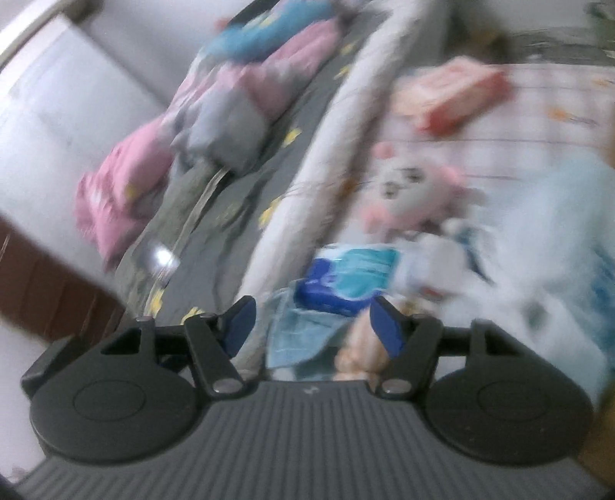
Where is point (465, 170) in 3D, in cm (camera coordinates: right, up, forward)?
(21.1, 9.7, 35.2)

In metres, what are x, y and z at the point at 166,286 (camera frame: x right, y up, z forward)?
(-0.324, -0.103, 0.571)

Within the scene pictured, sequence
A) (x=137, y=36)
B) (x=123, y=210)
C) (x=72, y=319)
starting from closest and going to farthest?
(x=123, y=210), (x=72, y=319), (x=137, y=36)

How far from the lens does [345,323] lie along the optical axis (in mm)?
291

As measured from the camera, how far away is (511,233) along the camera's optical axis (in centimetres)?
18.6

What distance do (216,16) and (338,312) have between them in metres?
3.105

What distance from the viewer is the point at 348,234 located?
1.363ft

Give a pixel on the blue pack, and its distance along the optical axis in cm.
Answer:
(346, 281), 31.3 cm

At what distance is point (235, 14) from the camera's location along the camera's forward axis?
2.031 metres

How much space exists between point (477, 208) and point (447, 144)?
13.6 centimetres

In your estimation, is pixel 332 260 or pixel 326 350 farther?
pixel 332 260

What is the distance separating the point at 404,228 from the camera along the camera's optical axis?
34.4 centimetres

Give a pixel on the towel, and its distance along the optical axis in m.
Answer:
(296,339), 0.333 m

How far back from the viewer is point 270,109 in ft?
2.397

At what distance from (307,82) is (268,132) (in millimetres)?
259

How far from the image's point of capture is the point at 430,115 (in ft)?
1.269

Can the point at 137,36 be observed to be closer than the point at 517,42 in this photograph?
No

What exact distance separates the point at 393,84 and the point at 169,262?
649 millimetres

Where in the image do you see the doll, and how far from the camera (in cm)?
(411, 192), 31.3 cm

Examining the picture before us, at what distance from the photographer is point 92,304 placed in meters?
2.192
